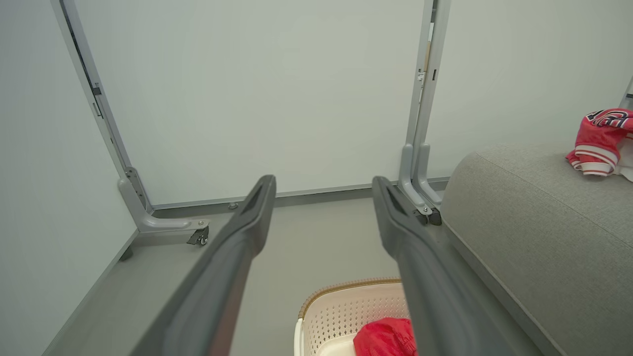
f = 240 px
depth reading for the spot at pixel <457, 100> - 84 cm
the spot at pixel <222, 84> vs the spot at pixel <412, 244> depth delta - 63 cm
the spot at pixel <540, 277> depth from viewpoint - 42 cm
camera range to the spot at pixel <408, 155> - 90 cm
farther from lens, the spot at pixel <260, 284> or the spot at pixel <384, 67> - The spot at pixel <384, 67>
